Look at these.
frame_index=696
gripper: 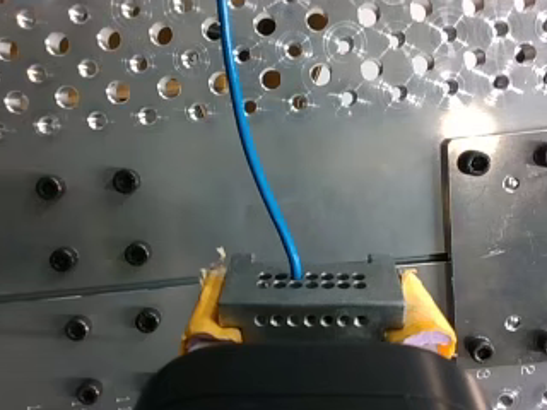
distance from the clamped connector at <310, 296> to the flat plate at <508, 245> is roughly 13 centimetres
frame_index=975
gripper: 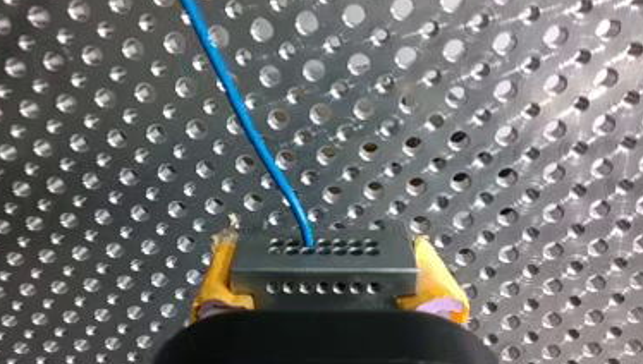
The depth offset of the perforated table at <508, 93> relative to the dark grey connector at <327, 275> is 11 centimetres.
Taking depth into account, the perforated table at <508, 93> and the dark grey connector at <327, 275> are 15 centimetres apart.
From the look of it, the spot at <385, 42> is 22 centimetres from the camera.
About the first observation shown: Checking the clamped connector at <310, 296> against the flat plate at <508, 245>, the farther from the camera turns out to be the flat plate.
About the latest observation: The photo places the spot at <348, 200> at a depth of 25 centimetres.
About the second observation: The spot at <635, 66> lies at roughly 22 centimetres from the camera.
